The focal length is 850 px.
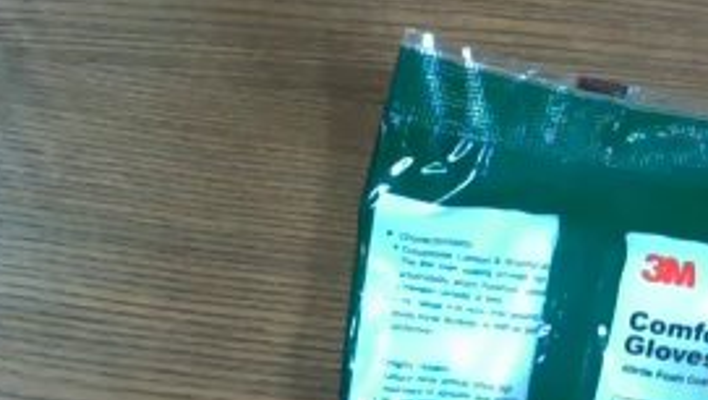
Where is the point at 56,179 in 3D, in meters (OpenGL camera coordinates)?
(-0.083, 0.006, -0.239)

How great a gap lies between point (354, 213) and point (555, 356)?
0.070 metres

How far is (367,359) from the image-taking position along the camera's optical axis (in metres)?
0.228

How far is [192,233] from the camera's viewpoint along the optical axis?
9.49 inches

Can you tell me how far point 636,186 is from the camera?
0.776ft

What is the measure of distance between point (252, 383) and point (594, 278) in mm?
100

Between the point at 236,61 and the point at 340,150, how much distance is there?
0.129 feet

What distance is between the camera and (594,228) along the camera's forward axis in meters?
0.234

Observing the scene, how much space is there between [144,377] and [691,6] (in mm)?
198

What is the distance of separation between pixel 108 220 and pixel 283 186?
0.050 m

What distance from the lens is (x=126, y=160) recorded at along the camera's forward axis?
24.1 centimetres

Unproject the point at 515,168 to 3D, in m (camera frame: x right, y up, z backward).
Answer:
(0.044, 0.008, -0.232)

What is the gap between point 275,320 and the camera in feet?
0.791

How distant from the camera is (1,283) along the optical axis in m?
0.234

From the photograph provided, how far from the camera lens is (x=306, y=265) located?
244 mm

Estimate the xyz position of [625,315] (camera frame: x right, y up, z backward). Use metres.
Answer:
(0.076, -0.032, -0.234)

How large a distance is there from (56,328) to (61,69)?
73 millimetres

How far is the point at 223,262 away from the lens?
0.791 feet
